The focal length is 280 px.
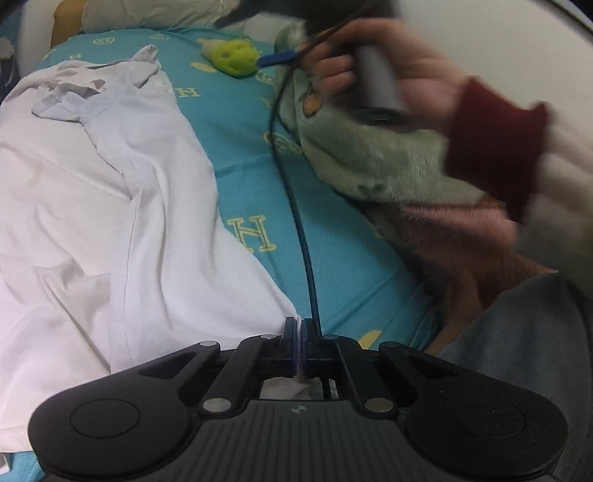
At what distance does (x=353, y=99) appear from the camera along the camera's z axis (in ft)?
0.66

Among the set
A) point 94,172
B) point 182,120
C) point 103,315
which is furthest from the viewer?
point 182,120

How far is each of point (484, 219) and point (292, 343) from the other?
29.3 cm

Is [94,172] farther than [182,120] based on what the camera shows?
No

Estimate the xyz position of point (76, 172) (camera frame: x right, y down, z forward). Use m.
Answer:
(-0.218, -0.082, 0.195)

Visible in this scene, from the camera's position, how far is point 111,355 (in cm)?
13.1

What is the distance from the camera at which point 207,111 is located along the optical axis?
362 millimetres

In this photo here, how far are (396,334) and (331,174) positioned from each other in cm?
23.3

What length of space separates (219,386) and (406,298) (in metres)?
0.27

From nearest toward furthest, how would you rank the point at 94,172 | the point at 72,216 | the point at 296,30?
the point at 72,216 → the point at 94,172 → the point at 296,30

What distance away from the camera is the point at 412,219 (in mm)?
339

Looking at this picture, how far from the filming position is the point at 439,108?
17.1 centimetres

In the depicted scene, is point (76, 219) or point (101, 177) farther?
point (101, 177)

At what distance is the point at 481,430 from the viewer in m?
0.04

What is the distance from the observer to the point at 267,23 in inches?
42.72

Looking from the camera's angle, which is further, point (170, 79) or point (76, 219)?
point (170, 79)

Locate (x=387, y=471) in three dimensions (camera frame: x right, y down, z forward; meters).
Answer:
(0.016, 0.040, 0.037)

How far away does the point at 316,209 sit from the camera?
33.0 centimetres

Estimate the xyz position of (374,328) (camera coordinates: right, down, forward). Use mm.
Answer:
(73, 70, 254)

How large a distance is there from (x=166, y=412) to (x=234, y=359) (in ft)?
0.11

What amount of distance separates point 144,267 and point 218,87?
17.17 inches

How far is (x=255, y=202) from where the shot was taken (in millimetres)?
293

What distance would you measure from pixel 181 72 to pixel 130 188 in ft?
1.30
